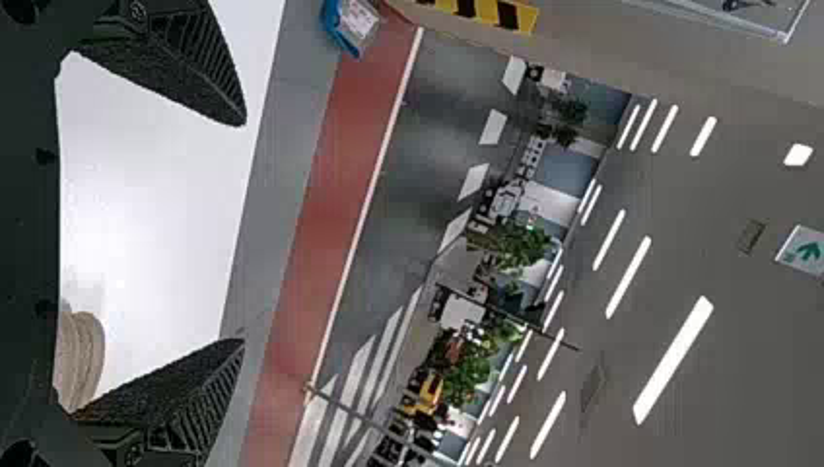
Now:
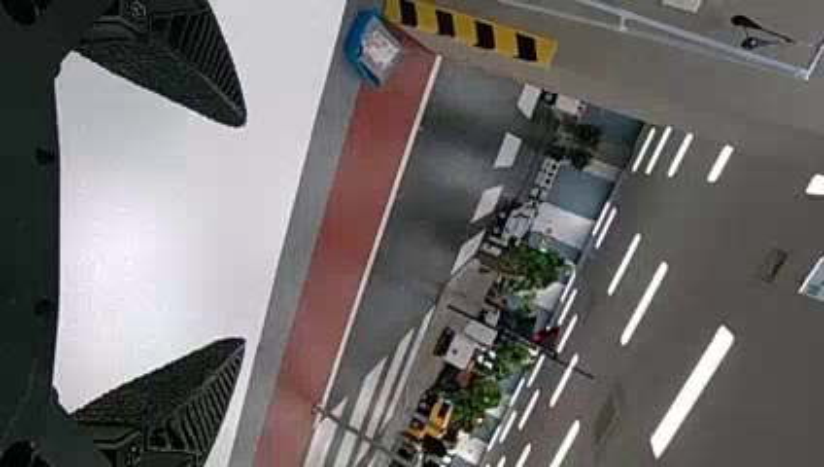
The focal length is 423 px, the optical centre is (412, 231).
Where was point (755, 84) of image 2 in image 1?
[735, 50]
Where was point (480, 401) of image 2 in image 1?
[470, 377]
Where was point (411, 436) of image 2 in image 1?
[402, 413]
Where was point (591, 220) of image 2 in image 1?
[577, 198]
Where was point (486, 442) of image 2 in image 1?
[476, 417]
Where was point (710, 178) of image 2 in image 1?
[693, 151]
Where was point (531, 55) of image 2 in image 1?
[513, 23]
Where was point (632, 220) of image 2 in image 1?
[617, 197]
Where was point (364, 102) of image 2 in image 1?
[344, 74]
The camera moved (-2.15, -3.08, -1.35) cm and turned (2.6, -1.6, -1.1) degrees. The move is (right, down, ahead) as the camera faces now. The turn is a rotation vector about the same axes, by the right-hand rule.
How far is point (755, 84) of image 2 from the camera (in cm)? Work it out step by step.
Same point in image 1: (735, 50)
Lens distortion: small
Without the rotation = (735, 50) rotated by (-2.6, 1.6, 1.1) degrees = (751, 75)
Shift in y = 75 - 84 = -9 px, too small to triangulate
Estimated depth ≈ 146.9 cm
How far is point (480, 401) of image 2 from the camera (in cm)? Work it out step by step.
Same point in image 1: (470, 377)
Lens distortion: small
Without the rotation = (470, 377) rotated by (-2.6, 1.6, 1.1) degrees = (480, 401)
Shift in x = 480 - 480 = 0 px, too small to triangulate
Estimated depth ≈ 1011.4 cm
